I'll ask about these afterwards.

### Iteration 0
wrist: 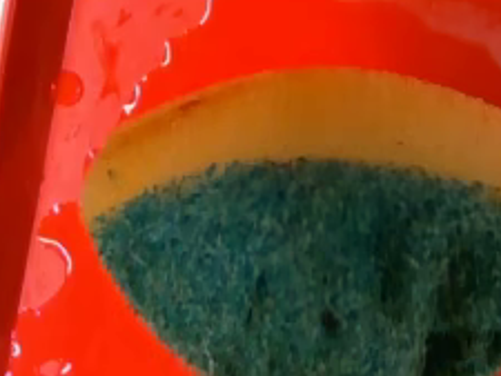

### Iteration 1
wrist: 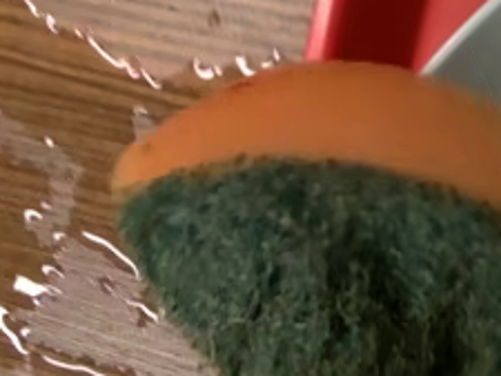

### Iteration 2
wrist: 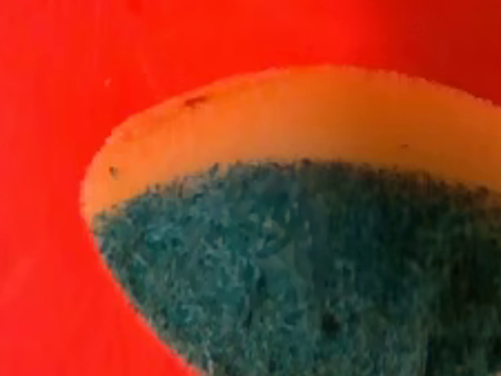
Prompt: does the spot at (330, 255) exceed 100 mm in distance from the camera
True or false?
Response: false

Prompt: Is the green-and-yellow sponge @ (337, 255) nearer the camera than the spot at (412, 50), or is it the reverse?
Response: the green-and-yellow sponge @ (337, 255)

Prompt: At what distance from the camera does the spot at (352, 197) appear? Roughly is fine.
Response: 73 mm

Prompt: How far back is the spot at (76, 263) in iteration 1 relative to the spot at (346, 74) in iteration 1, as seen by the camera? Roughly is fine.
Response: 76 mm

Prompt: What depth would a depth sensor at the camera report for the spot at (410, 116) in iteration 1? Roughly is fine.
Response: 79 mm

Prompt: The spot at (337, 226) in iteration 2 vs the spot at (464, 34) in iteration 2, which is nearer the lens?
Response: the spot at (337, 226) in iteration 2

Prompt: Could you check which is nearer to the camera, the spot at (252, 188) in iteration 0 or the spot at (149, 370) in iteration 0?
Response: the spot at (252, 188) in iteration 0

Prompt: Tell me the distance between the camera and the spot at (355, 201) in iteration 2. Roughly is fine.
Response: 73 mm

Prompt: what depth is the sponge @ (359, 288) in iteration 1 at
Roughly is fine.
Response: 71 mm

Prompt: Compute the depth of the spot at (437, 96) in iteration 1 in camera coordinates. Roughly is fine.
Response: 81 mm

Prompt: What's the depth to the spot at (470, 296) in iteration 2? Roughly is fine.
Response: 77 mm

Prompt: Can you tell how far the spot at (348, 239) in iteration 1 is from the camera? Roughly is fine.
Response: 72 mm

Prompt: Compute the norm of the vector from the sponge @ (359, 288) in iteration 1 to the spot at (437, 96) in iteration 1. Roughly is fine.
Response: 25 mm

